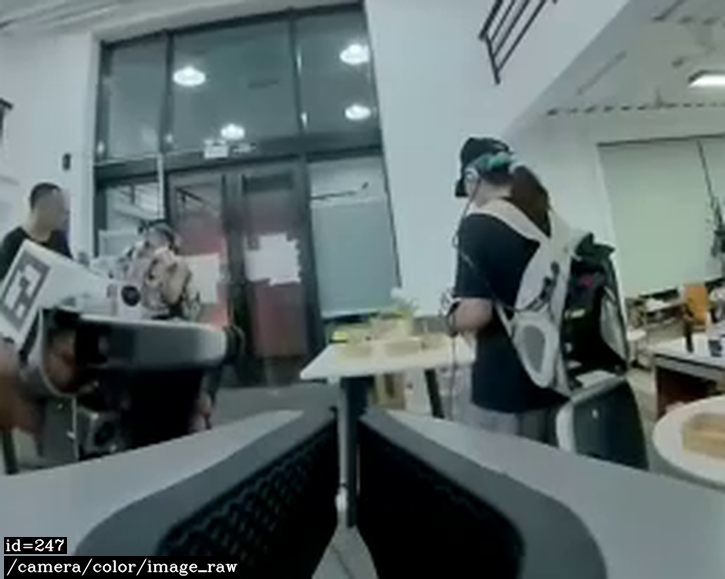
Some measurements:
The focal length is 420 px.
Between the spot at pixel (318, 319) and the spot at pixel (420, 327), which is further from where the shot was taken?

the spot at pixel (318, 319)

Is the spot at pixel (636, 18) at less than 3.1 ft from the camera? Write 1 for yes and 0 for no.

0

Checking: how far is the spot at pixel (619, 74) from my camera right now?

about 10.7 ft

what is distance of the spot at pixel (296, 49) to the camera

about 15.2 ft

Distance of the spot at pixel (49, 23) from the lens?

about 13.4 ft

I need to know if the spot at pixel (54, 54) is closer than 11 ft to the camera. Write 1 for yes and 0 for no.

0

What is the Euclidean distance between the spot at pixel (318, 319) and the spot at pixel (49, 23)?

about 17.1 ft

